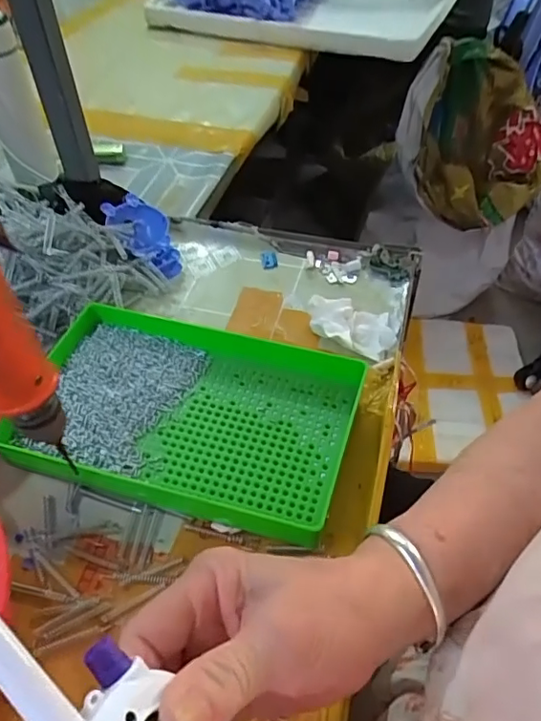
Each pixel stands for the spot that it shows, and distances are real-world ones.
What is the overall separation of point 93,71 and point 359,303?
1016mm

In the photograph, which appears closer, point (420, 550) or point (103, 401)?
point (420, 550)

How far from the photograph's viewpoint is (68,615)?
0.341 m

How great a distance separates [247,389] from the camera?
1.463 feet

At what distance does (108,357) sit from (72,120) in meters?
0.230

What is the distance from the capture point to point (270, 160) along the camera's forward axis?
2068 mm

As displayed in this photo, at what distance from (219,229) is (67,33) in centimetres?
87.0

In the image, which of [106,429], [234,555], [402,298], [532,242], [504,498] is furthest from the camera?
[532,242]

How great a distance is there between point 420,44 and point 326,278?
0.724 metres

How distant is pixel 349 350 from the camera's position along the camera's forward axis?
0.487m

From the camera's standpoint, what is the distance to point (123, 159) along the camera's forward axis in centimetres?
77.0

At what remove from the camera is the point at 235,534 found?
0.369 metres

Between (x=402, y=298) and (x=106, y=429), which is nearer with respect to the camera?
(x=106, y=429)

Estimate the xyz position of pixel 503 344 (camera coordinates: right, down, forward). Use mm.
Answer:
(573, -39, 1335)

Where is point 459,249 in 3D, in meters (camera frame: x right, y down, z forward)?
(0.480, -0.280, 1.387)

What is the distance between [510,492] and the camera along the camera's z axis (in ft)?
1.009

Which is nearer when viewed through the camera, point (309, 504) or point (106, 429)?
point (309, 504)

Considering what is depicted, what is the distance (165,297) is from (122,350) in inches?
3.61

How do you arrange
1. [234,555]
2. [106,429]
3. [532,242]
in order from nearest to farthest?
[234,555]
[106,429]
[532,242]

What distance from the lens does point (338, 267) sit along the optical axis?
1.819 feet

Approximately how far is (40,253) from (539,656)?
1.478 ft

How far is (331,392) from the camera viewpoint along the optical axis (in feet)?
1.451

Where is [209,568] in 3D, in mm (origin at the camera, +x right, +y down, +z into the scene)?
(-26, 92, 243)
